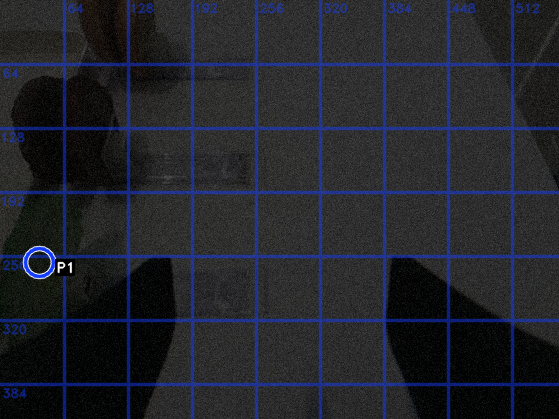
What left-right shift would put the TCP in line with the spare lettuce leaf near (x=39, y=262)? Left: 0.149 metres
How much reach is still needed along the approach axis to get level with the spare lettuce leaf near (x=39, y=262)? Approximately 0.129 metres
